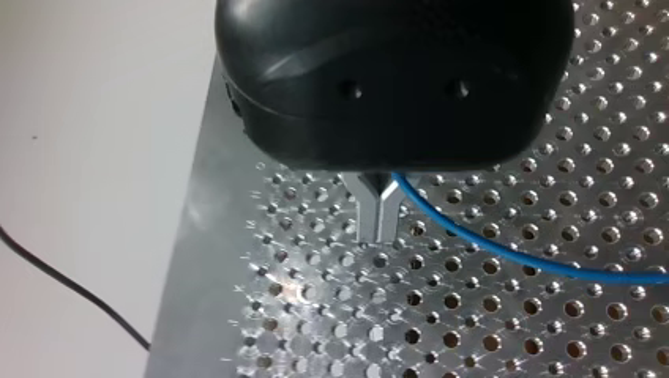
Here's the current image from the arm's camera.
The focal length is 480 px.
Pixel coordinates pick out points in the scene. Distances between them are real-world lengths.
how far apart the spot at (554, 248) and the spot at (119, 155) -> around 29.4 centimeters
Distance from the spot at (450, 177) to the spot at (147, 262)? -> around 19.9 centimeters
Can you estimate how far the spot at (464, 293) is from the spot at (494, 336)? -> around 2.6 centimeters
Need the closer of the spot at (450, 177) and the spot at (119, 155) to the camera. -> the spot at (450, 177)
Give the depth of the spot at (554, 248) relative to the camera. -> around 25.9 centimeters
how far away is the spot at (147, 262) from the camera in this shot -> around 31.0 centimeters
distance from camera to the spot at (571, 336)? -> around 24.2 centimeters
